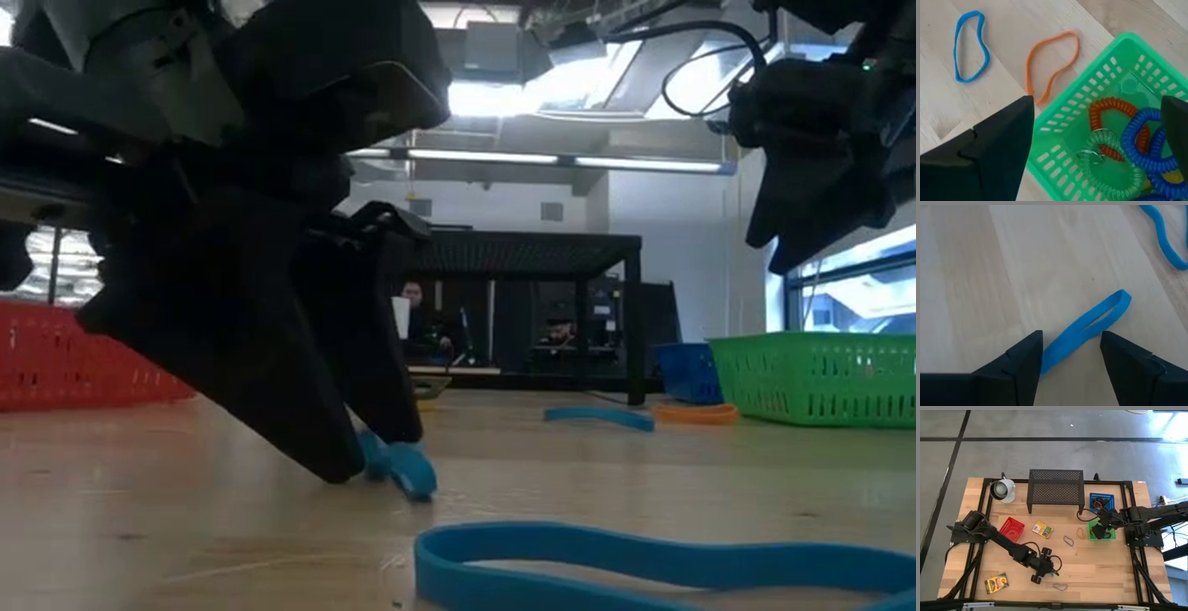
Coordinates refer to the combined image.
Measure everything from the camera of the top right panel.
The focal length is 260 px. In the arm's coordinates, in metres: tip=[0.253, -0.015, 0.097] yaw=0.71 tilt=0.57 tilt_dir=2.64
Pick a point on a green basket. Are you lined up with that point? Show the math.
Green basket: at (1087, 92)
Where the gripper would land: (1118, 108)
Gap right in the image ≈ -0.021 m
Gap up in the image ≈ 0.011 m
Image right, in the arm's axes = (cos(yaw), sin(yaw)) = (cos(0.71), sin(0.71)) = (0.758, 0.652)
Image up, in the arm's axes = (-sin(yaw), cos(yaw)) = (-0.652, 0.758)
Move = gap right × image right + gap up × image up = -0.021 × (0.758, 0.652) + 0.011 × (-0.652, 0.758) = (-0.023, -0.005) m
New position = tip + move = (0.253, -0.015) + (-0.023, -0.005) = (0.230, -0.020) m
Distance to move = √((-0.023)² + (-0.005)²) = 0.024 m
Lined up (within 0.02 m)? 0.024 ≥ 0.02, so no
